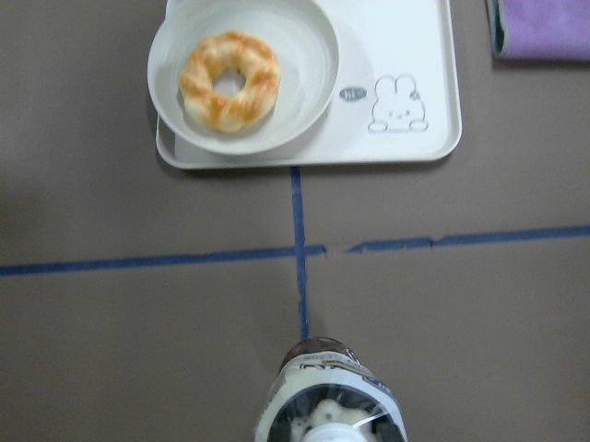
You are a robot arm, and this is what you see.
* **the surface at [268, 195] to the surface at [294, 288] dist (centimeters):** 9.7
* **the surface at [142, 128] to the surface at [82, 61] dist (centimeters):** 11.7
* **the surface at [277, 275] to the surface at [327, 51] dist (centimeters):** 24.0
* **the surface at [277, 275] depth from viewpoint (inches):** 16.3
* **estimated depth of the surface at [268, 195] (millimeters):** 432
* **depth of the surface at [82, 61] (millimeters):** 486
